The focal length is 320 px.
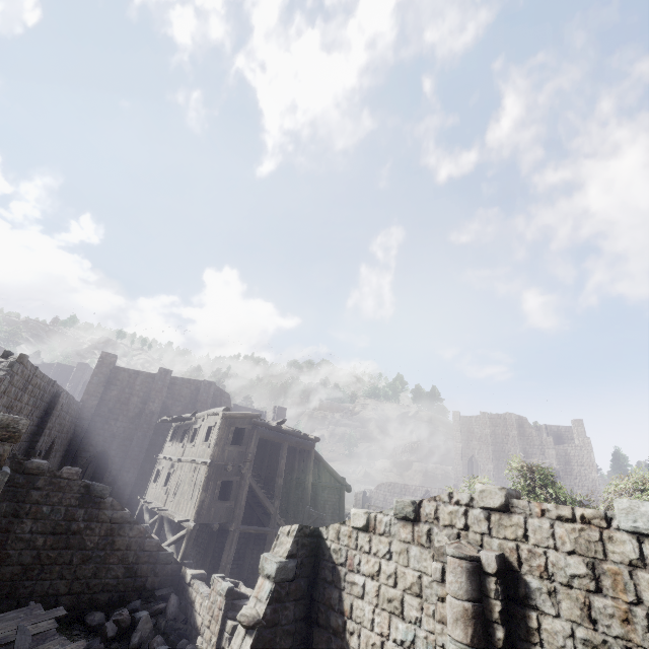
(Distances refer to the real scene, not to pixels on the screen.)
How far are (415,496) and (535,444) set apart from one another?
26675 mm

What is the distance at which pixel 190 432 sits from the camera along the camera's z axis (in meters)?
21.5

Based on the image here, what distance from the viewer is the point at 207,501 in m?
16.8

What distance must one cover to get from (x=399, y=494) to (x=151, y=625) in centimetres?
3785

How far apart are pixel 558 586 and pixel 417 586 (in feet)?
9.30

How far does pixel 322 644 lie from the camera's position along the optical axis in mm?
8203

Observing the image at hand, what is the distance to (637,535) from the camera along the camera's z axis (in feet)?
16.5

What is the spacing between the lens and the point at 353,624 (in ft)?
25.7

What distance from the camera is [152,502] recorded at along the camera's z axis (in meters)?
20.9

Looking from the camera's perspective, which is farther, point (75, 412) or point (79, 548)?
point (75, 412)

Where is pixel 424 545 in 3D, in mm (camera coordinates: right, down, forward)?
(2253, 4976, 7320)

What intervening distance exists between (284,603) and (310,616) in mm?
974

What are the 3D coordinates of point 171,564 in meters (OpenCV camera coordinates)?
(-6.94, 10.90, 14.75)

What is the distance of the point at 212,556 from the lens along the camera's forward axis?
18078 mm

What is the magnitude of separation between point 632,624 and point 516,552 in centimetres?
160

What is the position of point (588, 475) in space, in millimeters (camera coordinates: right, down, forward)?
(40220, 22928, 49406)

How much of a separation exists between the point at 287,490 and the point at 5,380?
16620mm

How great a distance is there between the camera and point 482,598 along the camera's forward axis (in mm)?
5902

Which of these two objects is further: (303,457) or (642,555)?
(303,457)

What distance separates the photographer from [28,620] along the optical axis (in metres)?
10.1

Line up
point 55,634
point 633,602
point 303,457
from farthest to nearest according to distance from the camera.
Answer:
1. point 303,457
2. point 55,634
3. point 633,602

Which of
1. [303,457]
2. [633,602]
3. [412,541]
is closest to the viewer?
[633,602]

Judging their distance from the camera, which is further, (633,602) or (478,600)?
(478,600)
